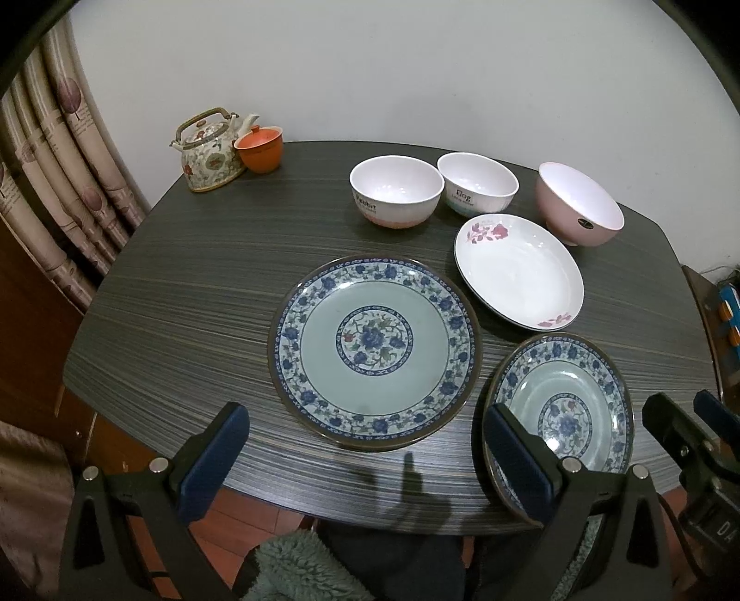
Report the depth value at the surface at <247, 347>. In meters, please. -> Estimated at 0.271 meters.
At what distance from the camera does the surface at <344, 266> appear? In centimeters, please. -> The depth is 29.5 centimeters.
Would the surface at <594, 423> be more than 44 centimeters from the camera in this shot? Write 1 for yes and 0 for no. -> 0
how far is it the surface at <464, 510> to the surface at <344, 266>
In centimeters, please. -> The distance is about 26.3 centimeters.
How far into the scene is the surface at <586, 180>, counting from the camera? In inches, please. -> About 12.0 inches.
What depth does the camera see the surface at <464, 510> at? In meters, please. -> Estimated at 0.188 meters.
